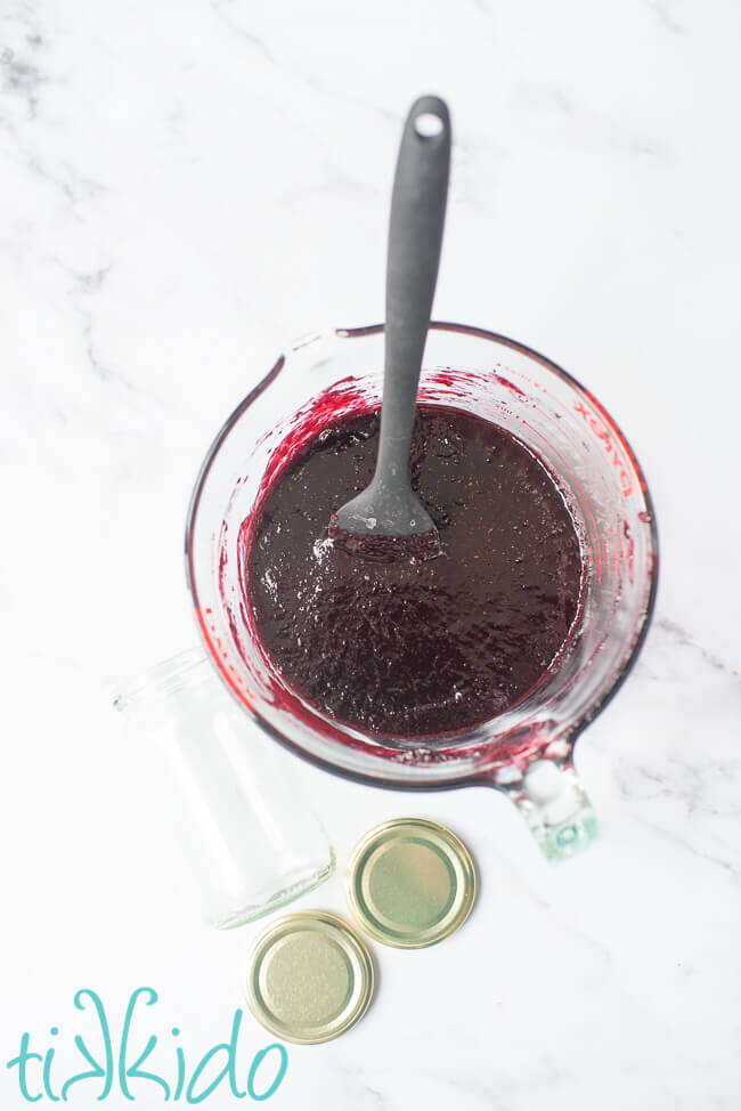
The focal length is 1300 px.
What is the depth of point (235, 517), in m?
0.564
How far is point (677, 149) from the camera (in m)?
0.646
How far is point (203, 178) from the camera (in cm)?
64.4
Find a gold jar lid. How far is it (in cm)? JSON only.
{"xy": [309, 978], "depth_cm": 64.5}
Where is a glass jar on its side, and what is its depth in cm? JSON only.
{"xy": [227, 793], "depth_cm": 64.1}
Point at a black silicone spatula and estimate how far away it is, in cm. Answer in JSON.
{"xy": [404, 346], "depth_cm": 44.5}
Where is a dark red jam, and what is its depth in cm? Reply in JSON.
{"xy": [408, 602], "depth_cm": 55.1}
